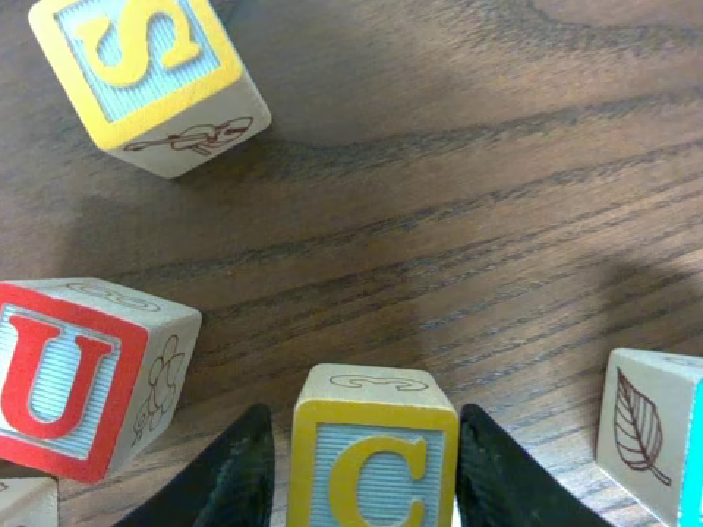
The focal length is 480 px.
Query: Is the camera more than 70 mm away from the surface at x=672, y=182? (yes/no)
Result: yes
Query: Taking depth into account, what's the distance between the surface at x=672, y=182 and the surface at x=390, y=387 (millimetres)? Leave out the unit.
Result: 86
Query: Camera distance of the surface at x=390, y=387 (millimetres)? Leave out the unit.
Result: 93
Query: what depth is the surface at x=513, y=249 at
Use millimetres. Leave out the unit.
Result: 114
Query: Is the surface at x=204, y=303 nearer than 230 mm to the camera or not? (yes/no)
Result: yes
Query: is the surface at x=30, y=296 behind the surface at x=227, y=404 depth-wise
(yes/no)
Result: no
Query: What's the spatial distance between the surface at x=497, y=232 and the surface at x=513, y=249 (millimetres)? Leave out the unit.
Result: 6
